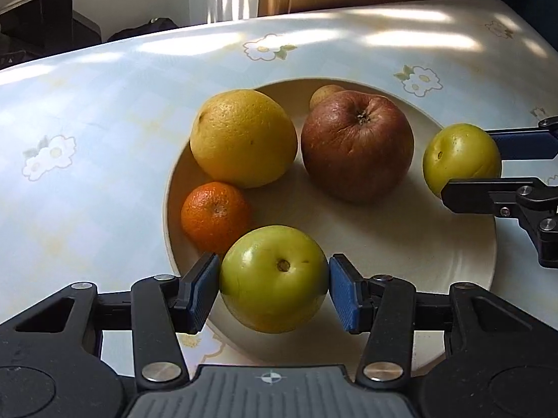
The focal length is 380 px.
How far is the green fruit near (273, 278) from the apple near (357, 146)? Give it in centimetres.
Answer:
9.0 cm.
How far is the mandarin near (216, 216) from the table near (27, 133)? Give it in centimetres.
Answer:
18.0 cm.
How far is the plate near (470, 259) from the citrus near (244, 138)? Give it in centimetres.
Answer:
15.1 cm.
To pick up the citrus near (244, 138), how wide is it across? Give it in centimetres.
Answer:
6.0 cm.
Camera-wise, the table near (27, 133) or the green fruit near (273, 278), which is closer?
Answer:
The green fruit.
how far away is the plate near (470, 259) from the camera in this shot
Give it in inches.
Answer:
7.9 in.
